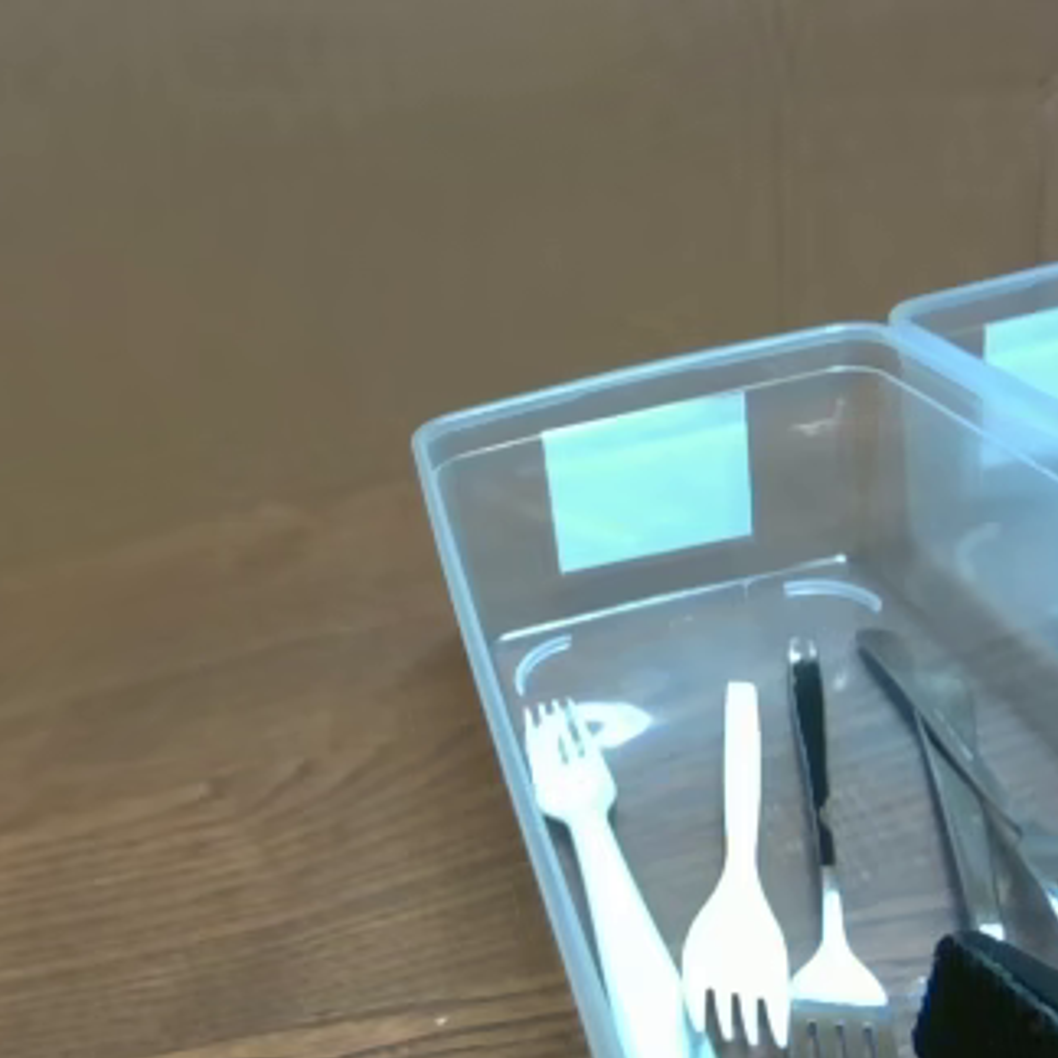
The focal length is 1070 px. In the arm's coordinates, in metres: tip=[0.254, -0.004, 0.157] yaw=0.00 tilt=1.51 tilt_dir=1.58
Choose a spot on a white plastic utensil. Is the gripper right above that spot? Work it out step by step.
White plastic utensil: pixel (739, 968)
Spot straight below the gripper: below the picture
Gap right in the picture ≈ 0.057 m
Gap up in the picture ≈ 0.127 m
Picture right, in the arm's axes = (cos(yaw), sin(yaw)) = (cos(0.00), sin(0.00)) = (1.000, 0.000)
Picture up, in the arm's axes = (-sin(yaw), cos(yaw)) = (0.000, 1.000)
Move = gap right * picture right + gap up * picture up = 0.057 * (1.000, 0.000) + 0.127 * (0.000, 1.000) = (0.057, 0.127) m
Goal = tip + move = (0.254, -0.004) + (0.057, 0.127) = (0.311, 0.123) m
Distance to move = sqrt(0.057^2 + 0.127^2) = 0.139 m
Lined up (within 0.02 m)? 0.139 >= 0.02, so no
